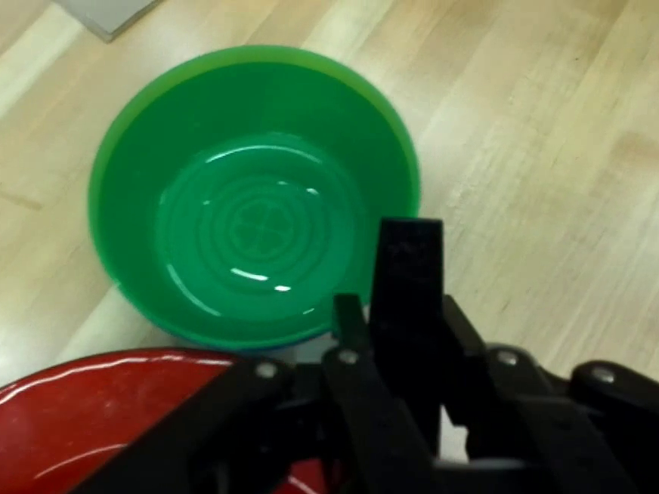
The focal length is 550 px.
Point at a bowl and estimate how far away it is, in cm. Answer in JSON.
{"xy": [267, 218], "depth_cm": 24.8}
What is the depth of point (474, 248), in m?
0.252
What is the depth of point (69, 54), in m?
0.301
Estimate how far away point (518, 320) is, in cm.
24.0
